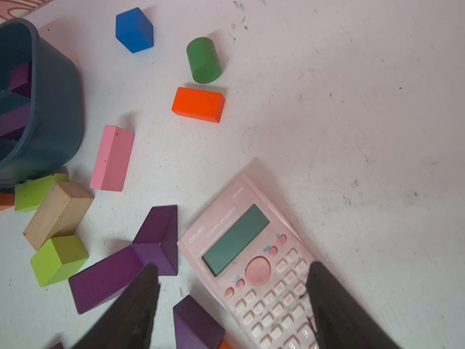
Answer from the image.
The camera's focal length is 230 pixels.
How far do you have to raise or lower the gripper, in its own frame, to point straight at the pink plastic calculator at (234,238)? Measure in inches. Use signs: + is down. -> 2.3
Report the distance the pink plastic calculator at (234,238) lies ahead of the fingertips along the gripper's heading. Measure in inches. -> 2.9
